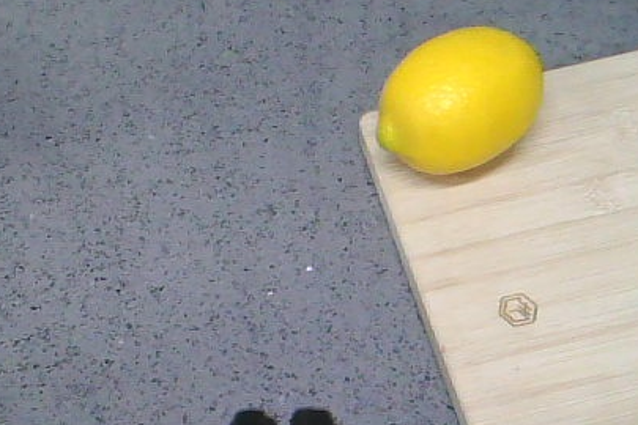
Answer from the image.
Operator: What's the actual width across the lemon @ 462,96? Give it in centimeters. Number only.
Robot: 7.6
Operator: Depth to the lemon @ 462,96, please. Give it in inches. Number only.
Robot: 14.1
